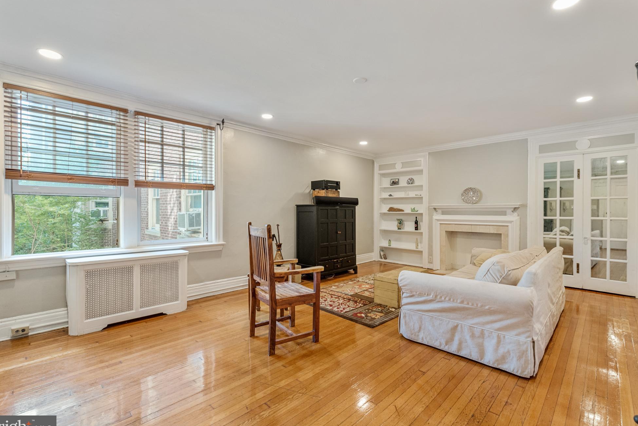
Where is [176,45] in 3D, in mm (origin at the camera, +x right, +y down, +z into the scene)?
(-1159, -1356, 2407)

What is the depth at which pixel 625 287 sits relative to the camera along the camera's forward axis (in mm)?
4149

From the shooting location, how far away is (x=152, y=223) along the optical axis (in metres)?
3.75

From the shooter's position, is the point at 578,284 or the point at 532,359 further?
the point at 578,284

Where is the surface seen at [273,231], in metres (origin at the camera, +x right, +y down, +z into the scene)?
(-0.76, 0.31, 4.92)

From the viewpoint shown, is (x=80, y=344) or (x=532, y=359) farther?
(x=80, y=344)

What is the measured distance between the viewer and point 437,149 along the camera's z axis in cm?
586

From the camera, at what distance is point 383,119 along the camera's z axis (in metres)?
4.26

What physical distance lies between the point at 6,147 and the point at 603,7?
4881mm

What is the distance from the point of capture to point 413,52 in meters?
2.48

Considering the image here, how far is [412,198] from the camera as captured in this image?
645cm

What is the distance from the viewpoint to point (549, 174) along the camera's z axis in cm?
469

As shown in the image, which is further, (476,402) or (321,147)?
(321,147)

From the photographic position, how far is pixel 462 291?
2387 millimetres

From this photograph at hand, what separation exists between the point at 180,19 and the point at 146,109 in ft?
6.28

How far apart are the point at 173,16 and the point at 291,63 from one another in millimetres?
983

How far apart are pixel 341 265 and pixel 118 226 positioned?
339cm

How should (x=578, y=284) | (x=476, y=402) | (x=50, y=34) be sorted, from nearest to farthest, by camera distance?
(x=476, y=402) < (x=50, y=34) < (x=578, y=284)

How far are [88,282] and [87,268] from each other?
0.44ft

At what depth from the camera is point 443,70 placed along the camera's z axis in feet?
9.09

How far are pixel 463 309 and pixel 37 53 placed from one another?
4206 millimetres

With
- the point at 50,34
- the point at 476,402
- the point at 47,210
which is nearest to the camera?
the point at 476,402

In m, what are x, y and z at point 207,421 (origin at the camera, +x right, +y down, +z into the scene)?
(-0.65, 1.21, 1.71)
